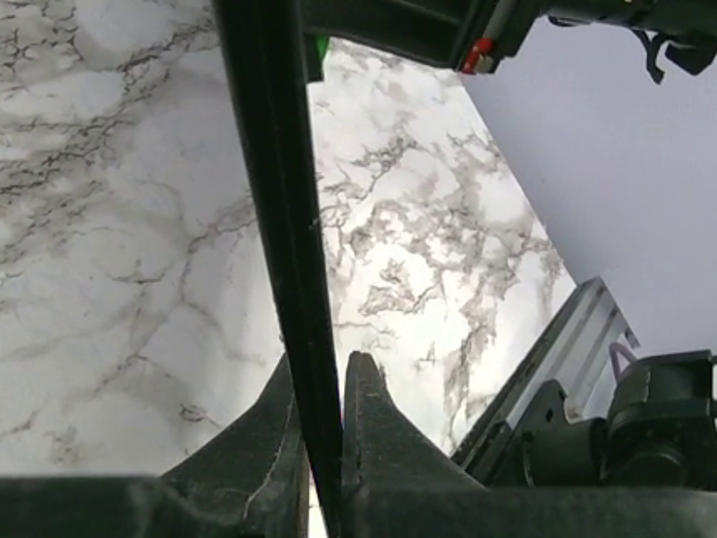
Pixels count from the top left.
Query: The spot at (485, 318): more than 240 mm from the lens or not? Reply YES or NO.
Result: YES
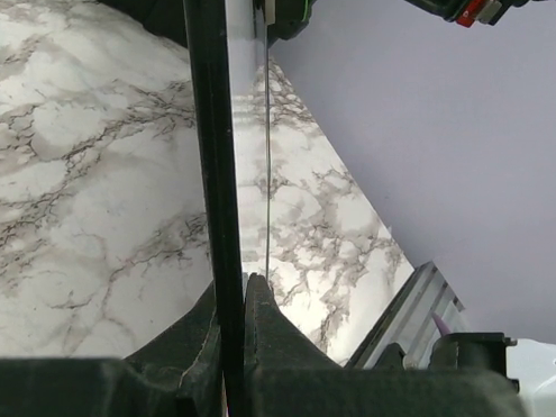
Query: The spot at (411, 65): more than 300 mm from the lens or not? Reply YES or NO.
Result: YES
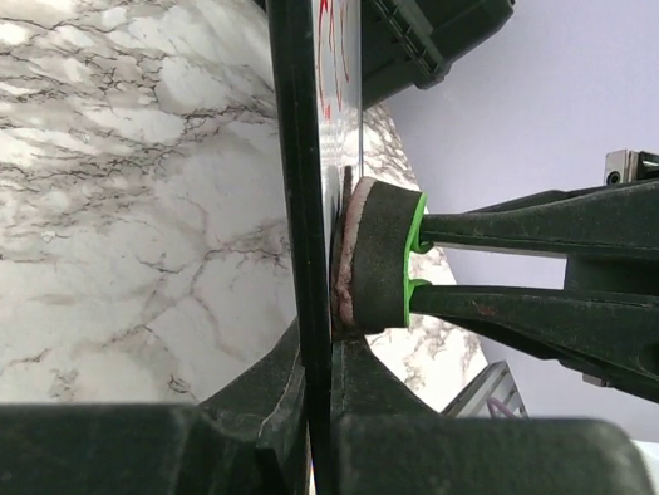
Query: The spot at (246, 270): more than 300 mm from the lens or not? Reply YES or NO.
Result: YES
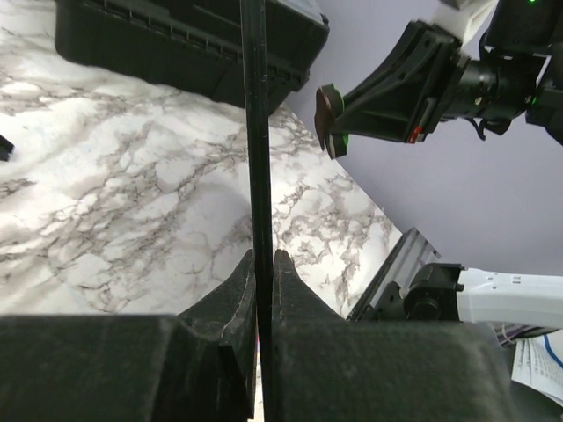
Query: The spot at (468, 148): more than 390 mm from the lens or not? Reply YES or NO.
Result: YES
